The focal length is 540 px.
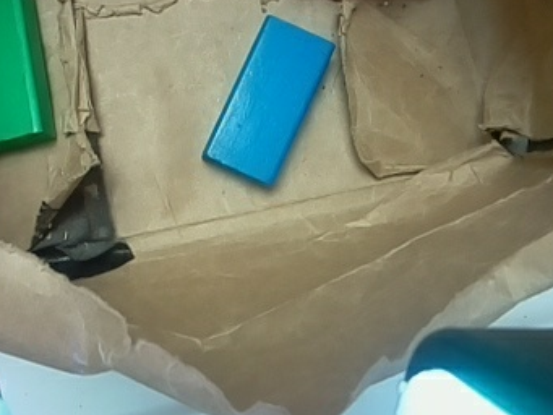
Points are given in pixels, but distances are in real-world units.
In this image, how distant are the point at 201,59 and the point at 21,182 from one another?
8.8 cm

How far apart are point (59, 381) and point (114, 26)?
14.6 centimetres

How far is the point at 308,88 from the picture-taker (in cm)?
20.9

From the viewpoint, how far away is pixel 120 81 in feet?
0.688

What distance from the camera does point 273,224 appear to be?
0.709 feet

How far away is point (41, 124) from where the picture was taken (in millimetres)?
187

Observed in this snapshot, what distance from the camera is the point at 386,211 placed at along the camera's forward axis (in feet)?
0.713

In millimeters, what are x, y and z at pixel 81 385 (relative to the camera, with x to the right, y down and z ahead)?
(-77, 72, 206)

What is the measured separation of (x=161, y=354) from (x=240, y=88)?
5.48 inches

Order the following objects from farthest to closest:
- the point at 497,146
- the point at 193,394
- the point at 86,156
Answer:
the point at 497,146 > the point at 86,156 > the point at 193,394

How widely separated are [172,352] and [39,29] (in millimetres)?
168

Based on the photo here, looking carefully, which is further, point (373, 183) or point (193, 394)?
point (373, 183)

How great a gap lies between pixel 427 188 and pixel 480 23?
0.240 ft

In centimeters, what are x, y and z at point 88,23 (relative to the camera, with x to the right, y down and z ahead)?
(-7.5, -7.5, 20.7)

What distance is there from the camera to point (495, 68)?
8.75 inches

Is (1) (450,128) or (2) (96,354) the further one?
(1) (450,128)

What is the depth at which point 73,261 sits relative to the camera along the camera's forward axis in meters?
0.197

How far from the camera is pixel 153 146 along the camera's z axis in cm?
21.2

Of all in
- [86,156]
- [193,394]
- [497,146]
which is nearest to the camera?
[193,394]

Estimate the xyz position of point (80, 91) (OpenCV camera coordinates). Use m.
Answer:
(-0.076, -0.046, 0.200)

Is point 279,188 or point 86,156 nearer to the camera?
point 86,156

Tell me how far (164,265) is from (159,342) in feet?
0.395

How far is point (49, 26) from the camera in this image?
203 mm
